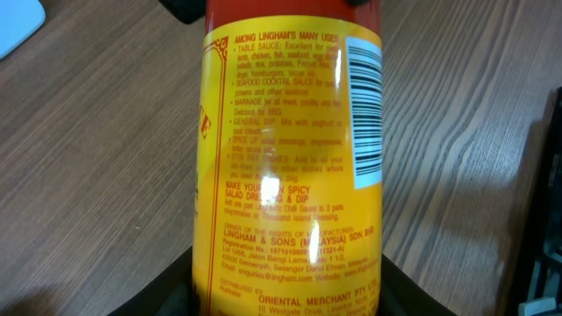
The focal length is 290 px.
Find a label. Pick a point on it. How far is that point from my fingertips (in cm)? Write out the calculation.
Where the fingertips would meet: at (278, 259), depth ≈ 9.5 cm
Label: at (290, 197), depth ≈ 5.5 cm
Forward = object depth − fingertip depth = 5.5 − 9.5 = -4.0 cm
Right of the fingertips ≈ 0.3 cm
Down from the fingertips ≈ -2.6 cm
Total distance = √(forward² + right² + down²) = √((-4.0)² + 0.3² + (-2.6)²) = 4.8 cm
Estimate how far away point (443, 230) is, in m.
0.296
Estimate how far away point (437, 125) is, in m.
0.338
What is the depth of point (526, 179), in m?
0.328
